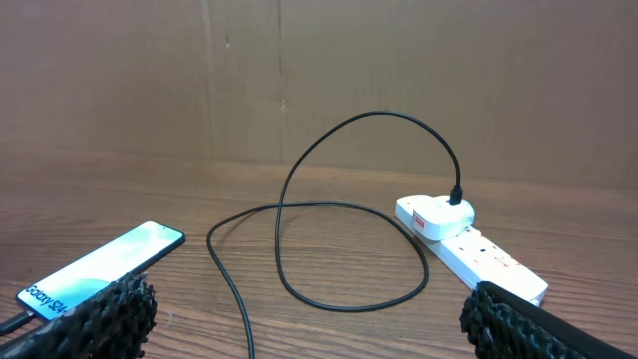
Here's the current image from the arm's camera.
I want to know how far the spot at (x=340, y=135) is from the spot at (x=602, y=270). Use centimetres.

Somewhere around 42.0 cm.

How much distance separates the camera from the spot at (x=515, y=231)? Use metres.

Roughly 0.442 m.

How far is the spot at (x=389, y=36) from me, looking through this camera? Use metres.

About 0.536 m from the camera.

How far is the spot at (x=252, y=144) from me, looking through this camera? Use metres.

It's roughly 0.652 m from the lens.

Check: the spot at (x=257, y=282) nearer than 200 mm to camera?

no

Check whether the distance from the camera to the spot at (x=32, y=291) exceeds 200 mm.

yes

